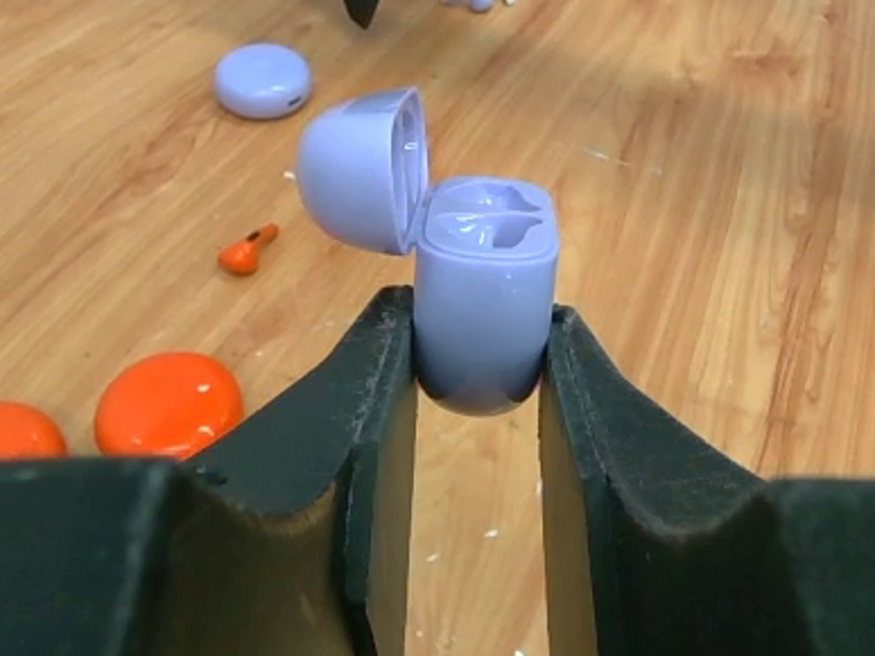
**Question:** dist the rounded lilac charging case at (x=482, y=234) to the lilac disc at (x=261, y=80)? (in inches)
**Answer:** 13.5 inches

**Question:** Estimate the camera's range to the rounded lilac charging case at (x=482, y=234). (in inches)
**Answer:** 4.9 inches

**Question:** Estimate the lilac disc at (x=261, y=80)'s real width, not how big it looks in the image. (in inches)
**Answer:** 1.9 inches

